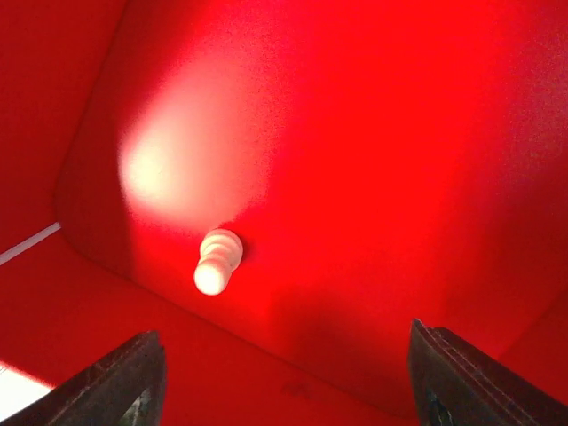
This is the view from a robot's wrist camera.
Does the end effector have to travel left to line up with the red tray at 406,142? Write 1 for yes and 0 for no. 0
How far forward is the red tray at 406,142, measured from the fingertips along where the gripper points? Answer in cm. ~5.8 cm
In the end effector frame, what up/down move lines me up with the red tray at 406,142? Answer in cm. Up: 3.9 cm
